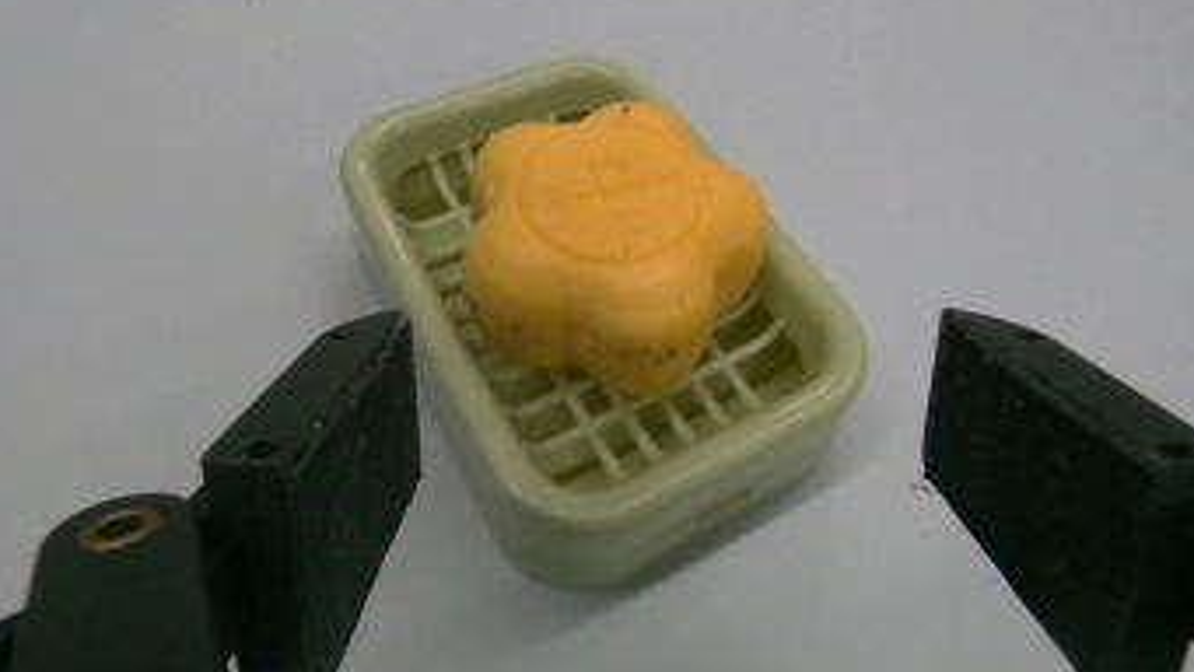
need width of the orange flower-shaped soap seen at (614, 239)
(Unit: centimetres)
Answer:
6.1
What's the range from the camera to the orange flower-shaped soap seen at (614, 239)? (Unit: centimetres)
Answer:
14.5
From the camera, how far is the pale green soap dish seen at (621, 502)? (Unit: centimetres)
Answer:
13.8
